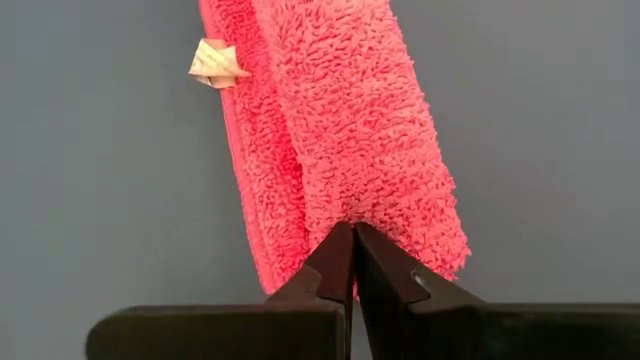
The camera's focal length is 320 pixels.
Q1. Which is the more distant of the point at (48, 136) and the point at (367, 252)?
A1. The point at (48, 136).

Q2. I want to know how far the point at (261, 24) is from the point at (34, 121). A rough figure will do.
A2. ~10 cm.

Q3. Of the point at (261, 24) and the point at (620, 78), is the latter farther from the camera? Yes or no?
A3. Yes.

